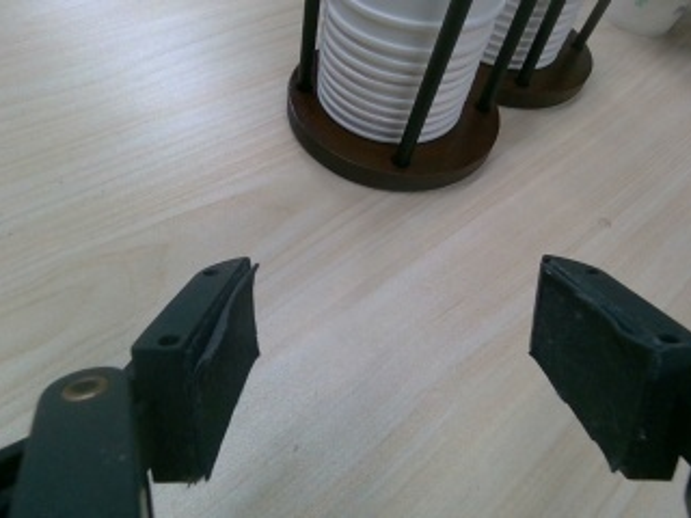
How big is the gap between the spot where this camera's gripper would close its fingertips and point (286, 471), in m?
0.073

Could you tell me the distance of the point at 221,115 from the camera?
0.231m

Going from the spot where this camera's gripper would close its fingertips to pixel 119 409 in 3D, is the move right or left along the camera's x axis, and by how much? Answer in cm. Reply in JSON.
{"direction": "left", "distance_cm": 4.0}

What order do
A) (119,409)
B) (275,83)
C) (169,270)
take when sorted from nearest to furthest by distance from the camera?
(119,409) → (169,270) → (275,83)

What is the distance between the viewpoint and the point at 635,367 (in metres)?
0.070

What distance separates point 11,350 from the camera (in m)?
0.157

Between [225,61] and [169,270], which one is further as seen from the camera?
[225,61]

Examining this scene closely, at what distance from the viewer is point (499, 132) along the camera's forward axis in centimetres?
24.9

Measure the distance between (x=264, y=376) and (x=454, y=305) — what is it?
7.8cm

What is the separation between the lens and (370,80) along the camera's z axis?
19.2cm

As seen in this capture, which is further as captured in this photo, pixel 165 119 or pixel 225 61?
pixel 225 61

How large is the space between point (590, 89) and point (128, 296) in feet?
0.919

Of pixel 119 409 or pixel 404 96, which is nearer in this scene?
pixel 119 409

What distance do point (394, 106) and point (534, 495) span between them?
0.154 metres

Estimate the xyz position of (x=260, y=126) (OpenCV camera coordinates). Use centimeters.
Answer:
(-4.2, -6.5, 23.1)

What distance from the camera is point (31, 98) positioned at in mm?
224

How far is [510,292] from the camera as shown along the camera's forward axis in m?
0.192

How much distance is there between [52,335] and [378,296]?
117 mm

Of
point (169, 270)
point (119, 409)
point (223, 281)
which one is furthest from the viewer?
point (169, 270)

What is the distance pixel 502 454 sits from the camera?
15.5 centimetres

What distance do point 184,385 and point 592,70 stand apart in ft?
1.058

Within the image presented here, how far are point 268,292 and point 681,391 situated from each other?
0.449 ft

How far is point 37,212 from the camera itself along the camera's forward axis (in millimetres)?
188

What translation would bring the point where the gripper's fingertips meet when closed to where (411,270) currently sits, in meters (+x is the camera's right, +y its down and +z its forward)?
(0.016, -0.003, 0.079)

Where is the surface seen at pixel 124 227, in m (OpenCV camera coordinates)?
(-0.089, -0.013, 0.189)

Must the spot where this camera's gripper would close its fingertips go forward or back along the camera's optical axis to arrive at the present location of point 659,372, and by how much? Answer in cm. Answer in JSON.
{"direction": "back", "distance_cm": 4.7}

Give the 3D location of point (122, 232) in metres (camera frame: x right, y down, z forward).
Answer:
(-0.089, -0.011, 0.187)
